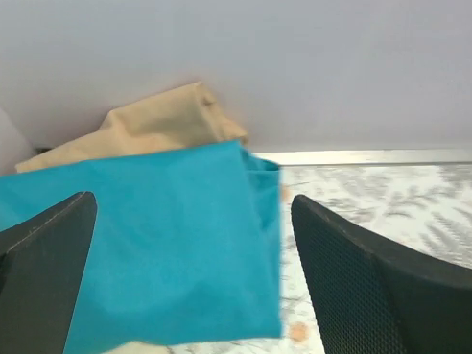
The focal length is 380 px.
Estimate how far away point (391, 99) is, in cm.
42.7
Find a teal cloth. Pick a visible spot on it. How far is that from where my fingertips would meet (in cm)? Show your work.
Where the fingertips would meet: pixel (190, 201), depth ≈ 14.9 cm
Teal cloth: pixel (183, 265), depth ≈ 35.2 cm
Ahead = object depth - fingertip depth = 35.2 - 14.9 = 20.3 cm
Right of the fingertips ≈ -0.8 cm
Down from the fingertips ≈ 8.4 cm
Distance = √(ahead² + right² + down²) = √(20.3² + (-0.8)² + 8.4²) = 22.0 cm
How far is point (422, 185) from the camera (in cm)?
49.2
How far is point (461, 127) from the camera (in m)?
0.486
